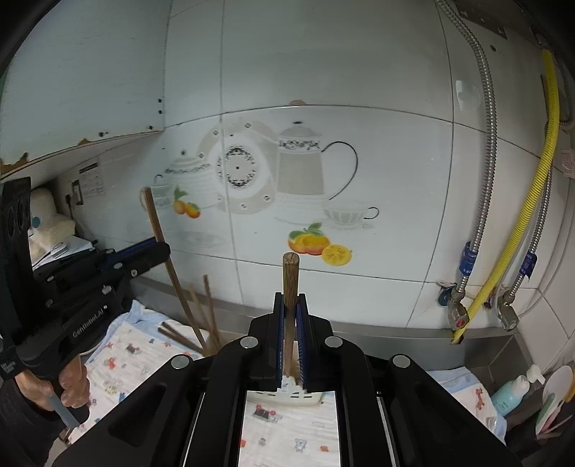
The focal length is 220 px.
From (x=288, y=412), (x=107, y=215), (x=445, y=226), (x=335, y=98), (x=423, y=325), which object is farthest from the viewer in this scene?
(x=107, y=215)

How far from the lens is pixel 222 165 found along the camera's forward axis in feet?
1.043

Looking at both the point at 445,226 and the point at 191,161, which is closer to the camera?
the point at 445,226

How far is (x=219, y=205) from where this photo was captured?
35.3 cm

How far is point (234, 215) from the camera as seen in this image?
0.352 m

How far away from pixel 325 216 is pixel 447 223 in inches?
7.32

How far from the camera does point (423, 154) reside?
9.14 inches

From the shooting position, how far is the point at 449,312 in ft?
0.878

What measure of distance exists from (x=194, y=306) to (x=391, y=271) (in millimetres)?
411

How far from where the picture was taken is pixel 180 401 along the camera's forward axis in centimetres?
4.9

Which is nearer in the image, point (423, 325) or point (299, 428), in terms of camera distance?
point (299, 428)

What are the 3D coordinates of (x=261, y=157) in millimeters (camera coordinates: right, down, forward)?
(-36, -124, 298)

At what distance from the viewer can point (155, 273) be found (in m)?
0.499

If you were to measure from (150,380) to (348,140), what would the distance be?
298 millimetres

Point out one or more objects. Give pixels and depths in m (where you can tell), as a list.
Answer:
- bottle [510,392]
- darker chopstick [290,277]: 0.105 m
- yellow hose [546,162]
- tiled wall [359,90]: 0.220 m

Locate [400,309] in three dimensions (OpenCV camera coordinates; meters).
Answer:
(0.204, 0.117, 0.346)

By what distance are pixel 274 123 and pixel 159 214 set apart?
0.982 feet

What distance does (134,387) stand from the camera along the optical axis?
1.073 ft
